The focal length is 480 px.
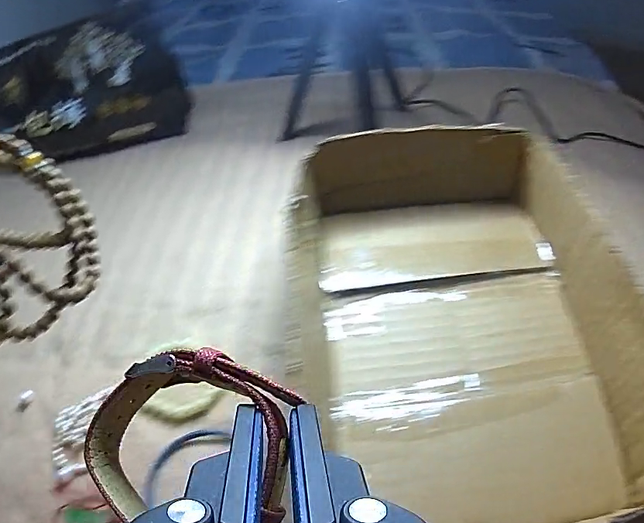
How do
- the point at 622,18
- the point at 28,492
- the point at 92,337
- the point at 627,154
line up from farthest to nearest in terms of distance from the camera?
the point at 622,18, the point at 627,154, the point at 92,337, the point at 28,492

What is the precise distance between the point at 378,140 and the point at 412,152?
0.026 m

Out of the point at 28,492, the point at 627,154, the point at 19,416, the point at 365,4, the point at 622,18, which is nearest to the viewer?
the point at 28,492

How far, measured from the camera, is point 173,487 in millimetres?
223

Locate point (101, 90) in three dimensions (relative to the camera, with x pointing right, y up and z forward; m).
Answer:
(-0.225, 0.184, 0.437)

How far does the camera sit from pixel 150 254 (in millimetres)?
353

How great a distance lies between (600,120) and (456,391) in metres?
0.376

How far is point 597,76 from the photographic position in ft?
1.758

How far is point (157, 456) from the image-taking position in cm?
23.6

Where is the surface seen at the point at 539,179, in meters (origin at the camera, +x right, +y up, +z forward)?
(0.156, 0.060, 0.314)

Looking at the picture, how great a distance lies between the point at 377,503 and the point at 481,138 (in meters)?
0.291

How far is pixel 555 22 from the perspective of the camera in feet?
2.317

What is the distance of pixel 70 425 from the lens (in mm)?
252

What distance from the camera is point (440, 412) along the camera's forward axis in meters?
0.235

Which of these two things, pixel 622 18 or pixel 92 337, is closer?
pixel 92 337

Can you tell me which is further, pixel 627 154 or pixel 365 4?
pixel 627 154

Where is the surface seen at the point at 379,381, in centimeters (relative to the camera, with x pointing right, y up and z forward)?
(3.2, -6.5, 25.3)

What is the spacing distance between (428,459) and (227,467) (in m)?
0.157

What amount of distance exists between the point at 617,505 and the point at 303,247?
222 mm

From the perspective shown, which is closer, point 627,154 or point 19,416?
point 19,416

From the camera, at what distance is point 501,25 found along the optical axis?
68.1cm

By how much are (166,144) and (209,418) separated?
0.323 meters

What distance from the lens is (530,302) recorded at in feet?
0.915
